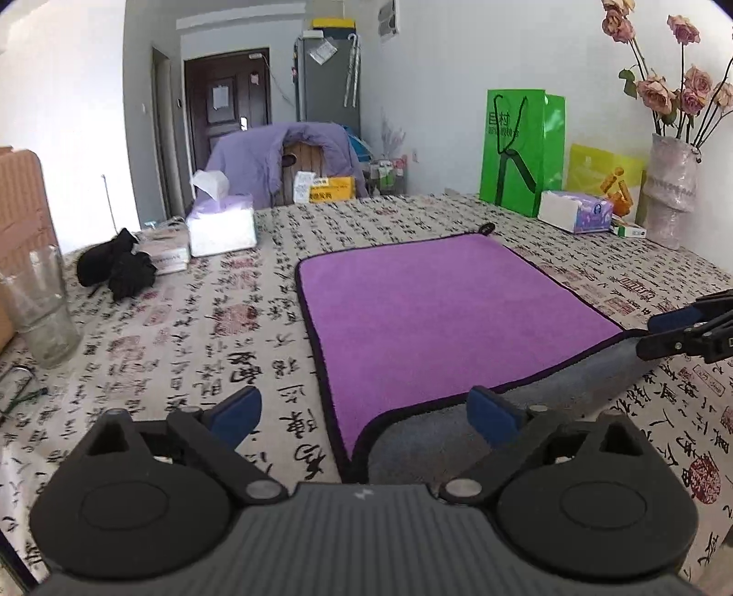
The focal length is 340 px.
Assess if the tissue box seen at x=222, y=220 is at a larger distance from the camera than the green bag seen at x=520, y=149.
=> nope
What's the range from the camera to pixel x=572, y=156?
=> about 69.7 centimetres
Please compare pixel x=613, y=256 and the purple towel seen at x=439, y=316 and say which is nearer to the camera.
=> the purple towel seen at x=439, y=316
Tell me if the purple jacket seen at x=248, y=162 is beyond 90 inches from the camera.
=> nope
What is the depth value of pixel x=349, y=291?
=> about 34.5 centimetres
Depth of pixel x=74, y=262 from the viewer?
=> about 49.1 centimetres
